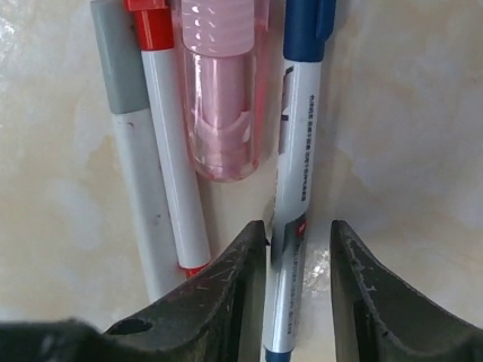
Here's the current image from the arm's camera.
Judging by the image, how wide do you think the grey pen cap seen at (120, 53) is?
10 mm
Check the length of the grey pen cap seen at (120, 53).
30 mm
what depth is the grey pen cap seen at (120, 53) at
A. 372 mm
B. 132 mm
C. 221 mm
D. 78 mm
B
